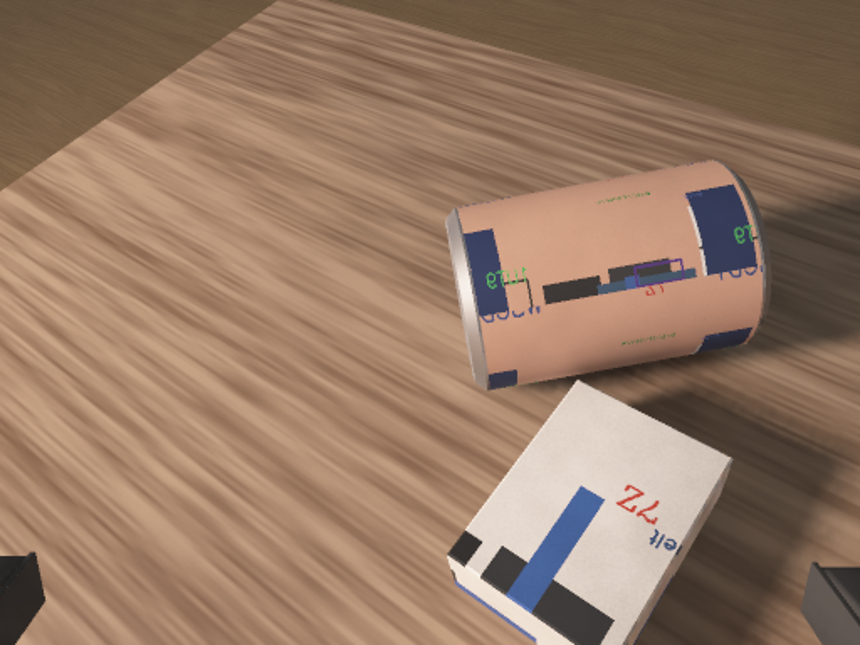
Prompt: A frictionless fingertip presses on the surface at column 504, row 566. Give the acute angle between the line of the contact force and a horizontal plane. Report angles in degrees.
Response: 90°

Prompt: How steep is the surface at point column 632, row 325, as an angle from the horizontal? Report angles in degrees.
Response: 73°

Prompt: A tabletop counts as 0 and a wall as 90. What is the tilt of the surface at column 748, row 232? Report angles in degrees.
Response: 32°

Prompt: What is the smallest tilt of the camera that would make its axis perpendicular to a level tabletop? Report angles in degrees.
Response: 40°

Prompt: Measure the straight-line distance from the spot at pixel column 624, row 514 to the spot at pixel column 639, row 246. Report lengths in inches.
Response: 3.6 inches

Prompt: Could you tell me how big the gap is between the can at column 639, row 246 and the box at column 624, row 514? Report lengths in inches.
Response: 0.2 inches

